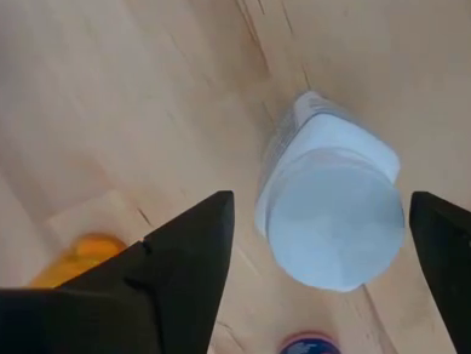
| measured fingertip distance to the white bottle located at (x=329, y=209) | 0.5 centimetres |
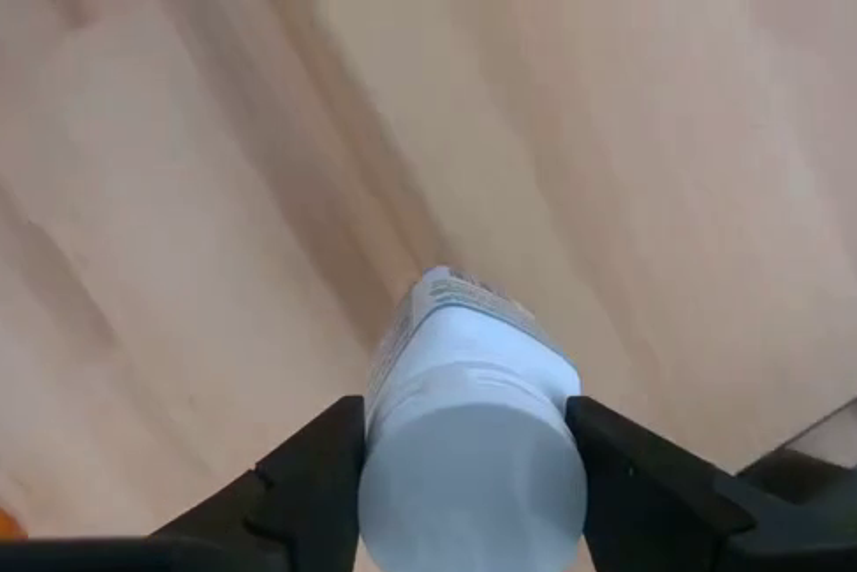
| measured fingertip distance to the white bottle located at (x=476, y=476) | 2.0 centimetres |
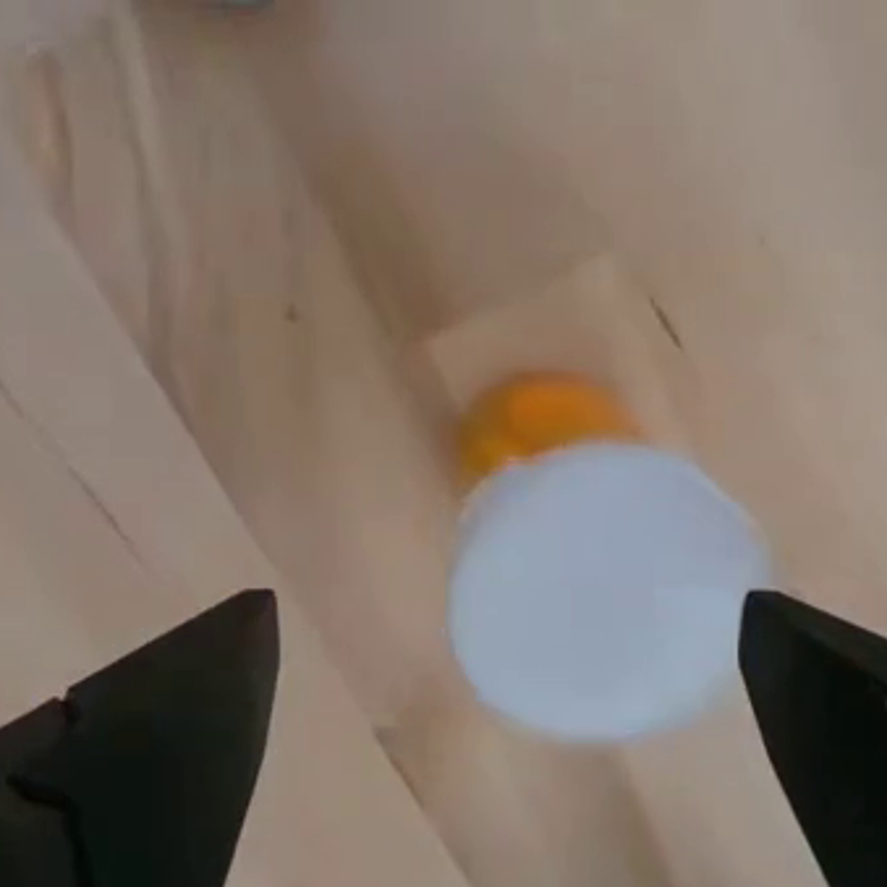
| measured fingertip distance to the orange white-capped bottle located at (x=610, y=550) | 1.5 centimetres |
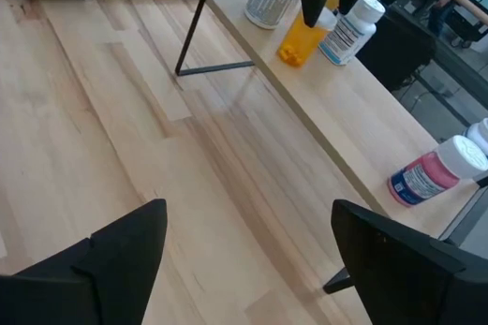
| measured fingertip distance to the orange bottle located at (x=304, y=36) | 30.6 centimetres |
